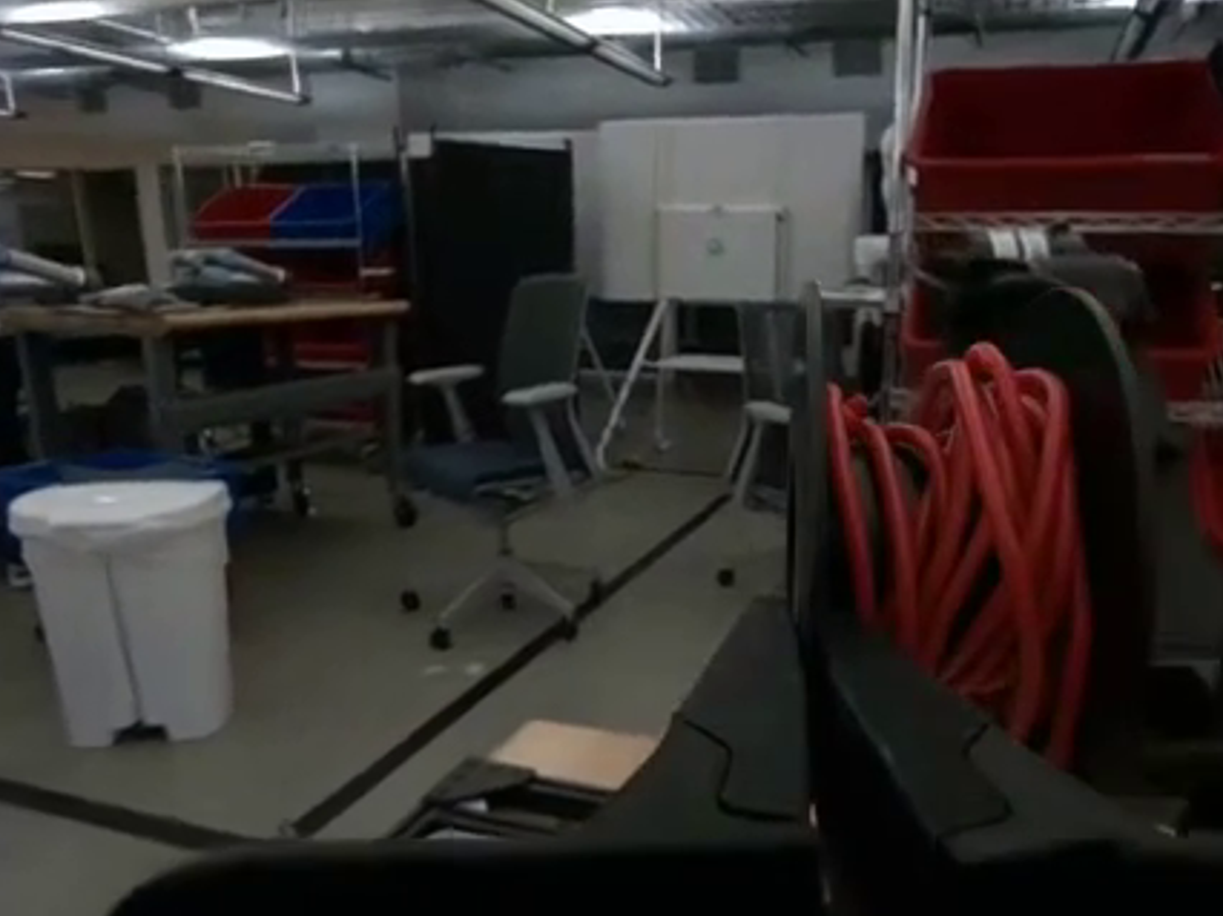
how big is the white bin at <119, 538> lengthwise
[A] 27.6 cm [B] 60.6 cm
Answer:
B
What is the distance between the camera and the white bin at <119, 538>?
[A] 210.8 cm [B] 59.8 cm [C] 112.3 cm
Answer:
A
